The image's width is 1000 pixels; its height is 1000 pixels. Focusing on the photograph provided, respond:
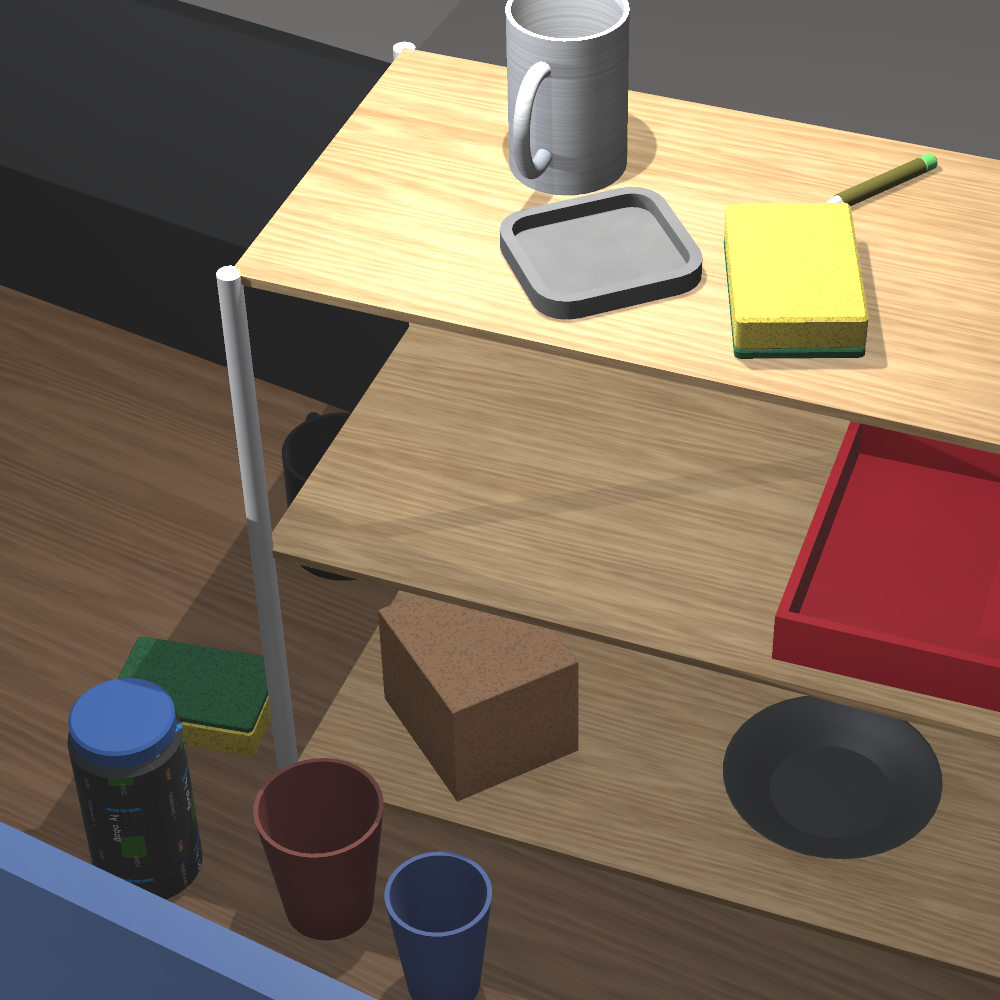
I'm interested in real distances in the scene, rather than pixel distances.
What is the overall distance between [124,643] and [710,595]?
50.4 cm

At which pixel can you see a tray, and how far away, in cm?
(600, 252), 139.9 cm

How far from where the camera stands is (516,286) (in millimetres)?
1382

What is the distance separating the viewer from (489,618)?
166.9 cm

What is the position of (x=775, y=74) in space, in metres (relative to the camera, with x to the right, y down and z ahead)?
(0.431, -0.665, 3.801)

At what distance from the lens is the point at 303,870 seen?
5.003 ft

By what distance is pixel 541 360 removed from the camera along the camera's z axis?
1677mm

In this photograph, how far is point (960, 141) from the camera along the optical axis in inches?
143.76

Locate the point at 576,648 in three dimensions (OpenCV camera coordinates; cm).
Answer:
(5.6, 10.8, 177.1)

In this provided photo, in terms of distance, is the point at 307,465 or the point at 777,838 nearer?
the point at 777,838

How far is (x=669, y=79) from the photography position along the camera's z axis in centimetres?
379.7

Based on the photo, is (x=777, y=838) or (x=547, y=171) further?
(x=777, y=838)

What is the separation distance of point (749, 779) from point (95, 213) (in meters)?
1.047

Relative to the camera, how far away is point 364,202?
1.447m

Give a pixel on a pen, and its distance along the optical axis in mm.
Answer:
(886, 180), 1437 mm

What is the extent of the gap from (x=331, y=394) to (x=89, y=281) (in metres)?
0.292

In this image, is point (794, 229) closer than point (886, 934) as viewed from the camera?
Yes

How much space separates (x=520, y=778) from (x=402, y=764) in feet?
0.273

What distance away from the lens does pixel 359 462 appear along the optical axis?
1601 mm
